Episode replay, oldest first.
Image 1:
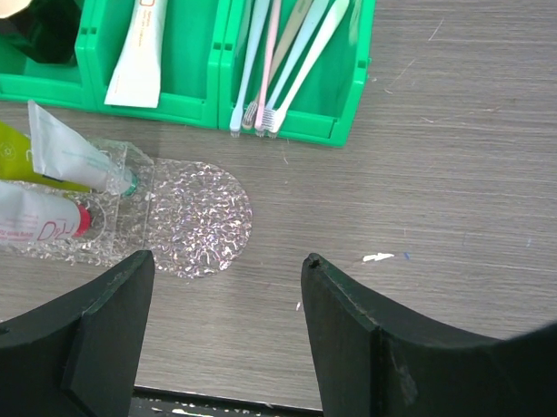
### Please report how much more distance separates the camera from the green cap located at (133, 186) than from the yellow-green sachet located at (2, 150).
11cm behind.

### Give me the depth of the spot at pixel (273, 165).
Maybe 40cm.

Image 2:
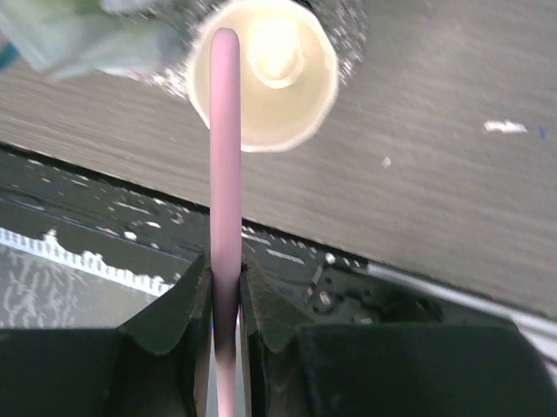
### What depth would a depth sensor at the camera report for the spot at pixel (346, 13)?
It's about 30cm away.

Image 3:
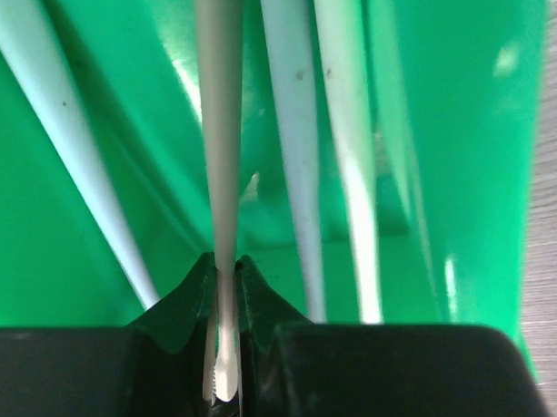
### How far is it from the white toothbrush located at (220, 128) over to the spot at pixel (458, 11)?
I'd say 7cm.

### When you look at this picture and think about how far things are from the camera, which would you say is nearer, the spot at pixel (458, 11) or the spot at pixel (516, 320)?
Going with the spot at pixel (458, 11).

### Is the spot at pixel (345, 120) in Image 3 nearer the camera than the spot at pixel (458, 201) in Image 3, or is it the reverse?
the spot at pixel (345, 120) in Image 3

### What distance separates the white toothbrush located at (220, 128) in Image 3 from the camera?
11cm from the camera.

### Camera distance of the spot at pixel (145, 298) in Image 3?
About 14cm from the camera.

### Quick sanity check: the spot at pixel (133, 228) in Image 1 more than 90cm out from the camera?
nope

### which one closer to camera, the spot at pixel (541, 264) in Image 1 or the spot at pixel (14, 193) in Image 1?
The spot at pixel (14, 193) in Image 1 is closer to the camera.

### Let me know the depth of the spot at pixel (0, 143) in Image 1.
Its depth is about 26cm.

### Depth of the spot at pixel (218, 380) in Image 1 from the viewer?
Depth: 38cm.

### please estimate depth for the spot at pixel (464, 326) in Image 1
I'd estimate 39cm.

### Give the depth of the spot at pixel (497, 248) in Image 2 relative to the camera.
It's about 38cm away.

